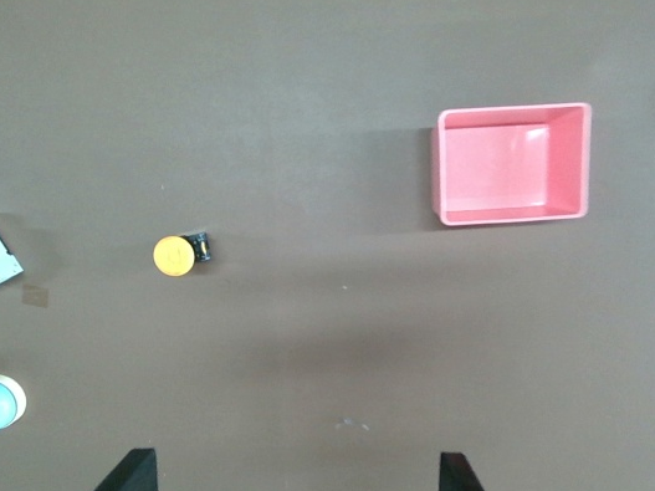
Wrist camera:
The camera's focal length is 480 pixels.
Input: How far is the yellow button beyond where the jaws currently end, along the gripper axis? Use m.
Output: 0.308 meters forward.
Input: wrist cam says up or down from the gripper axis for the yellow button?
Output: Head up to aim at the yellow button.
Input: Identify whether the yellow button is left or right of the gripper in the image.
Output: For the yellow button, it's left.
